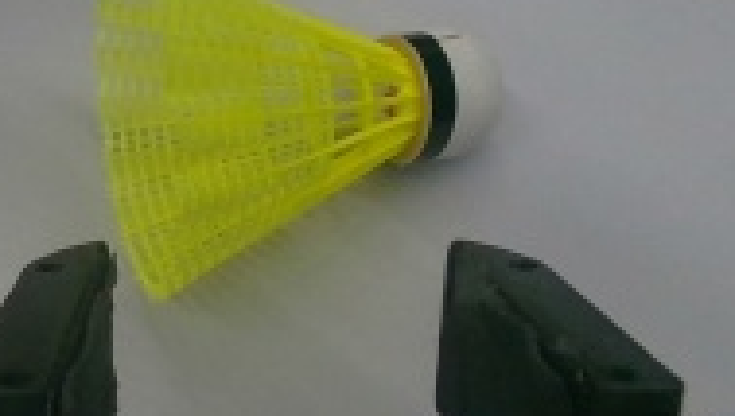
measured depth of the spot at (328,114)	161mm
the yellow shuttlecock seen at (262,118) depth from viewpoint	157mm
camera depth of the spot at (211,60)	156mm
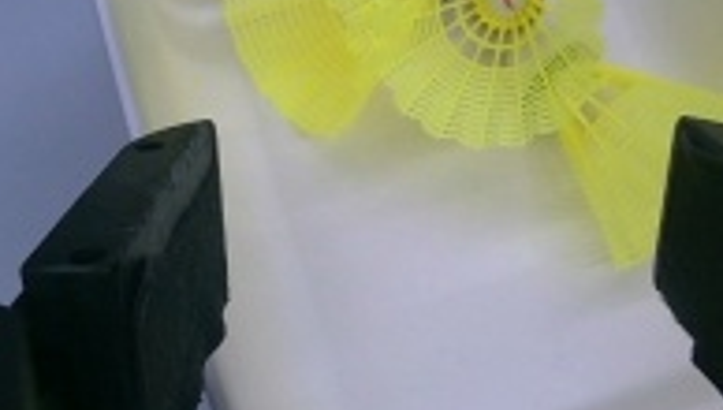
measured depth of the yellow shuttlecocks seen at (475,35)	266mm
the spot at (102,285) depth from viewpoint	75mm
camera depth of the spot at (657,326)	265mm
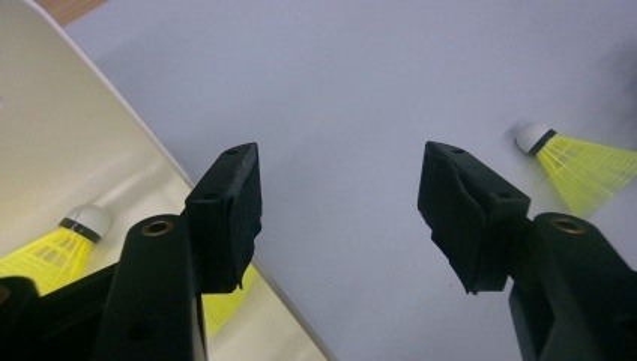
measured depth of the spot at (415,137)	287mm
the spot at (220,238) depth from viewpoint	76mm
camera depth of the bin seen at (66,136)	211mm
